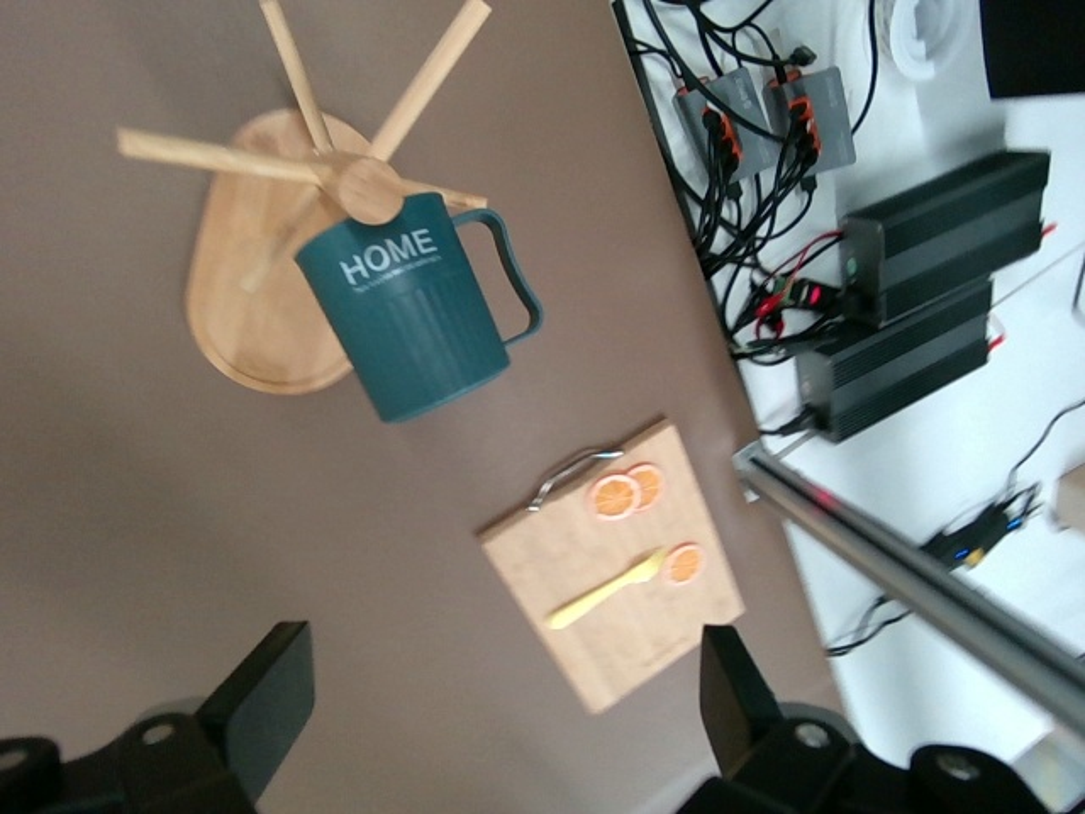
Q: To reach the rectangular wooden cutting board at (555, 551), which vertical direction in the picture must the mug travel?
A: down
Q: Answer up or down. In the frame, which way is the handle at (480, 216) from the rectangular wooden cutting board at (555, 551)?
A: up
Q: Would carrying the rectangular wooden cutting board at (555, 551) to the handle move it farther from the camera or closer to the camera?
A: closer
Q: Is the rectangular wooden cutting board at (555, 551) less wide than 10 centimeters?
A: no
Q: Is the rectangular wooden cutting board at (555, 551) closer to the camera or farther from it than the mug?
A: farther
